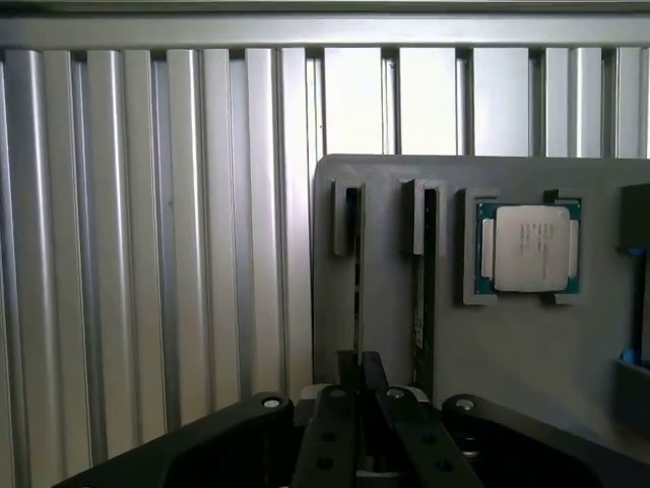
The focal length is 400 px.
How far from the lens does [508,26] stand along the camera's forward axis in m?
0.211

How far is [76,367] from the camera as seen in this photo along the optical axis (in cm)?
20.8

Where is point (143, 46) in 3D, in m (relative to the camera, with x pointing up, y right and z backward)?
(0.105, -0.093, -0.205)

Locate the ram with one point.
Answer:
[359, 276]

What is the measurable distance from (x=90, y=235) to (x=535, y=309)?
0.778 feet

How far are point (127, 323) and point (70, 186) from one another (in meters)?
0.077

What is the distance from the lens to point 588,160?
0.208 meters

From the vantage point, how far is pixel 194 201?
0.209 m

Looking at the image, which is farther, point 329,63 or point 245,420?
point 329,63

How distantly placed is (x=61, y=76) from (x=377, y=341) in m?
0.212

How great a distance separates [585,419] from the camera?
0.696 feet

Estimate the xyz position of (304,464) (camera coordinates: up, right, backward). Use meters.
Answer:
(-0.041, -0.004, -0.076)

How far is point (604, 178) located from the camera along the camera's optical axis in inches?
8.18

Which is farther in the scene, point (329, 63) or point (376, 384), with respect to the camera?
point (329, 63)

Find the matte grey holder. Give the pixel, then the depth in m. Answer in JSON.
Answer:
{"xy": [476, 345], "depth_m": 0.208}

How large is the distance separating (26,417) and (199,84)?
19.7 cm

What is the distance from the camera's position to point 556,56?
0.700 feet

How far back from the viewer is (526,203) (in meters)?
0.202

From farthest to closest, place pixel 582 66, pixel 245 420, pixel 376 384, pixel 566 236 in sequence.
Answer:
1. pixel 582 66
2. pixel 566 236
3. pixel 376 384
4. pixel 245 420
